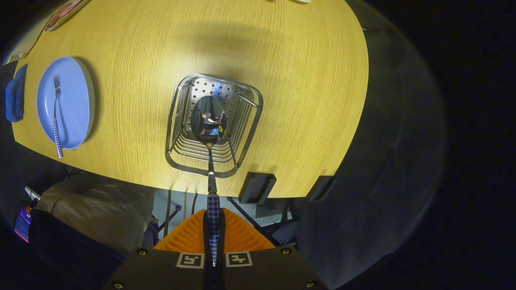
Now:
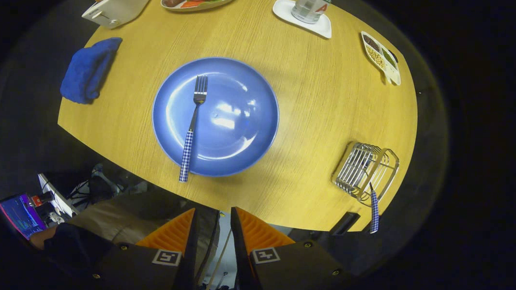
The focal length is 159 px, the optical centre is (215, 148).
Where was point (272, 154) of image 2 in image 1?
[107, 118]
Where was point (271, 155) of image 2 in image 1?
[106, 119]
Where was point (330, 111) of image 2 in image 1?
[153, 54]
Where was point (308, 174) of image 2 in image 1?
[148, 129]
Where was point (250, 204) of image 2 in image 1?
[115, 167]
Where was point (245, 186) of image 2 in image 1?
[102, 151]
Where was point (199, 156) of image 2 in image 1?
[67, 135]
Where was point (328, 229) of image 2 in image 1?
[226, 190]
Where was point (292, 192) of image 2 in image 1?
[142, 151]
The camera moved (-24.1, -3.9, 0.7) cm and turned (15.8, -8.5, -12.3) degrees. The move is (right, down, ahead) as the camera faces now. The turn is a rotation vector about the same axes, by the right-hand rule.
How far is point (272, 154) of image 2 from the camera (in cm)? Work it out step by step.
In image 1: (107, 118)
Lens distortion: too large to triangulate
Depth ≈ 25.9 cm
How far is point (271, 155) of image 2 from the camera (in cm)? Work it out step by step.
In image 1: (106, 119)
Lens distortion: too large to triangulate
Depth ≈ 26.0 cm
